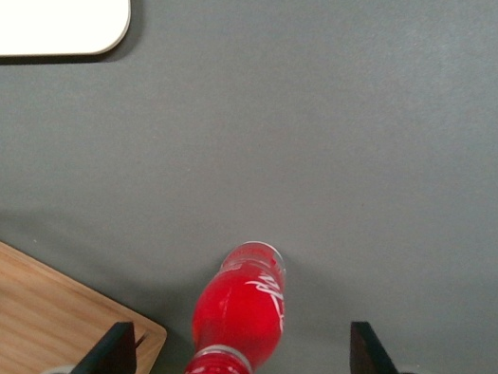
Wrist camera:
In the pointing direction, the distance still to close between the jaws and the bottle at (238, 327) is 2.5 centimetres.
